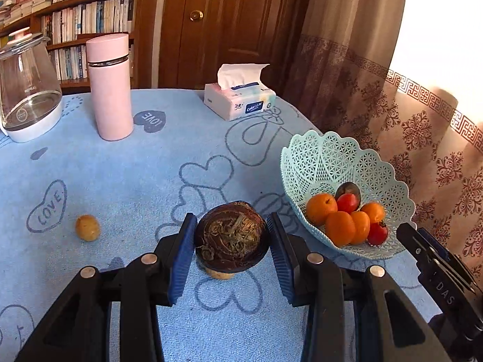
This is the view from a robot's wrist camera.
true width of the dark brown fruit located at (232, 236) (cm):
3.9
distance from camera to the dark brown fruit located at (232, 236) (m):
0.099
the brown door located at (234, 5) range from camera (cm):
95.2
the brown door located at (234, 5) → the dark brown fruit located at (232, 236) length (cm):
125.8
